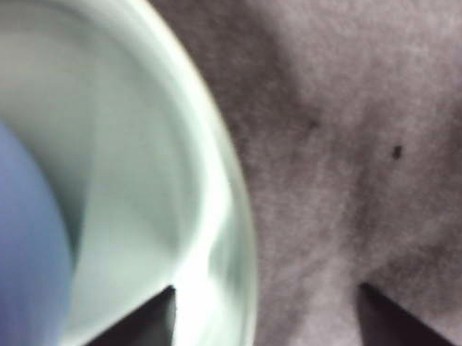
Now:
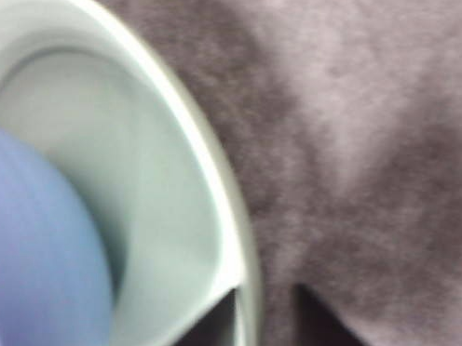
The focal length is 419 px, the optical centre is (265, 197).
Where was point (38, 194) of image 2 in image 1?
out of view
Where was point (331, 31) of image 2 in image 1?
out of view
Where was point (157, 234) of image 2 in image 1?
out of view
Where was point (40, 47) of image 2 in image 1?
out of view
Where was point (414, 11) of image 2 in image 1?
out of view
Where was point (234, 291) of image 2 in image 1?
on the gripper
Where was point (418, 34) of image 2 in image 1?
out of view
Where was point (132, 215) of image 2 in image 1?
out of view
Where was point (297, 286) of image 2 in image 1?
on the gripper
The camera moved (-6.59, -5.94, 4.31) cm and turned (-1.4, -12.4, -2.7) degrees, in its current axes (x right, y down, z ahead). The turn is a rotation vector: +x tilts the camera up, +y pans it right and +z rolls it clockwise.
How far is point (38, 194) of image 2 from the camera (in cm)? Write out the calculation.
In image 1: out of view, so can't triangulate
Depth ≈ 11.7 cm
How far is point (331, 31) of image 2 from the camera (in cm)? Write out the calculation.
In image 1: out of view, so can't triangulate
Depth ≈ 10.6 cm
